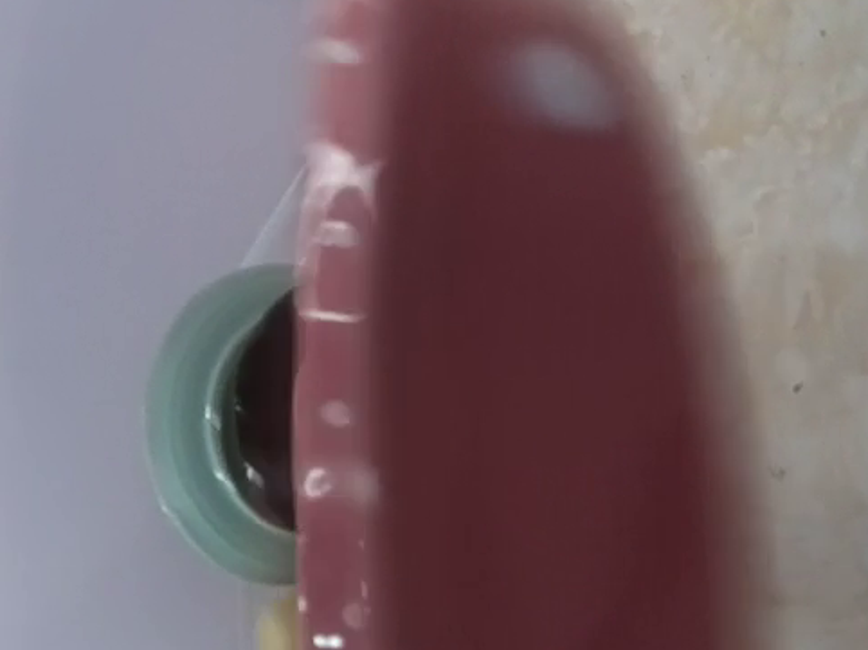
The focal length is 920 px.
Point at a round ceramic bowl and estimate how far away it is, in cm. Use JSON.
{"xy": [195, 454], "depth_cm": 48.3}
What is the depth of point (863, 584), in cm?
27.4
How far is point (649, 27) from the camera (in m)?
0.408
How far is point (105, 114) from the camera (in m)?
0.776
